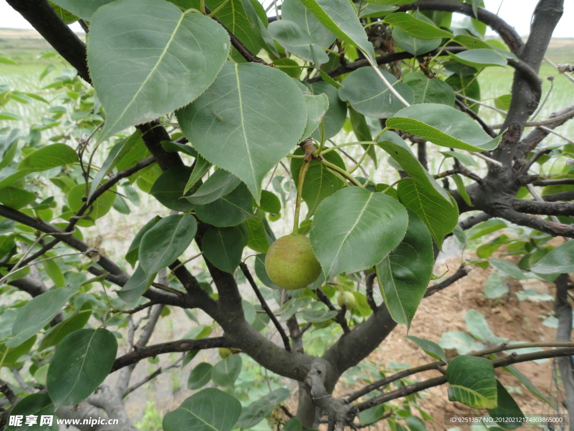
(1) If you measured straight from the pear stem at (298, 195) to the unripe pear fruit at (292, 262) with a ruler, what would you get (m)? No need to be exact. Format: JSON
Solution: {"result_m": 0.04}
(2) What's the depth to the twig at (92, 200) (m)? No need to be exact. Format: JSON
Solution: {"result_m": 0.32}
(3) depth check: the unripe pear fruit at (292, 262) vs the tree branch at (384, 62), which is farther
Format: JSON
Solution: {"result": "tree branch"}
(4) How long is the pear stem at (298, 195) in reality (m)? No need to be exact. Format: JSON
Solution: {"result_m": 0.04}
